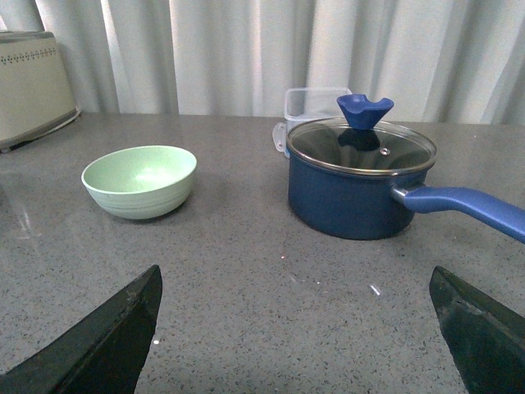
Q1. can u tell if the pot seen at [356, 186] is left or right of gripper
Answer in a sentence.
A1. I'm going with right.

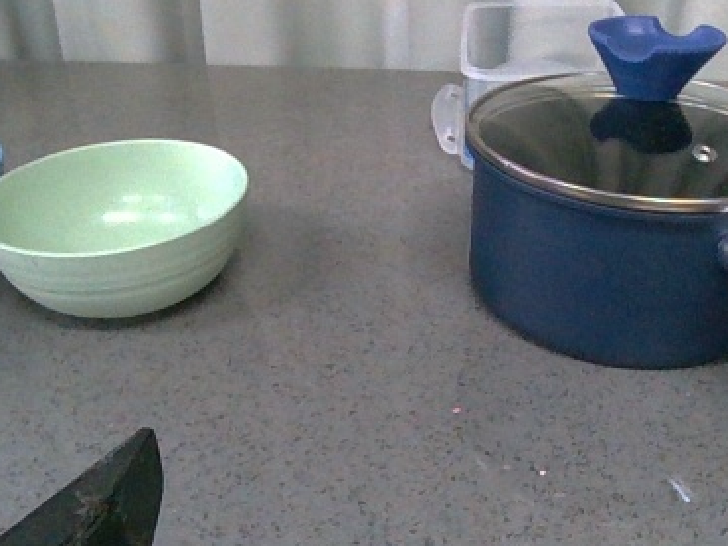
Q2. can u tell if the green bowl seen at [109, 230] is left or right of gripper
Answer in a sentence.
A2. I'm going with left.

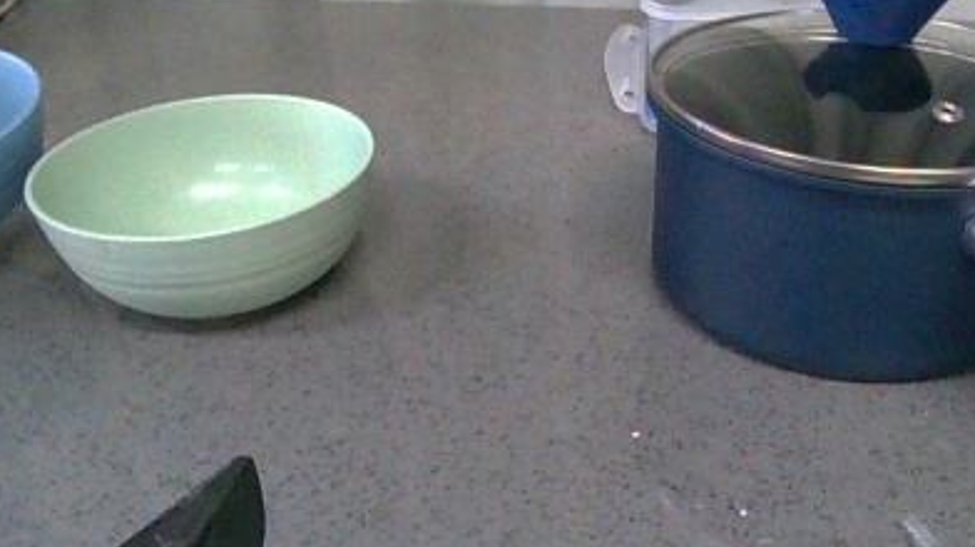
Q3. can u tell if the green bowl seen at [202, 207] is left or right of gripper
Answer in a sentence.
A3. I'm going with left.

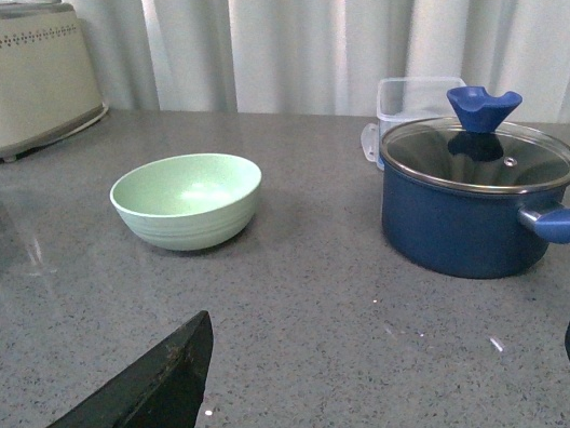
Q4. can u tell if the green bowl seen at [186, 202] is left or right of gripper
Answer in a sentence.
A4. I'm going with left.

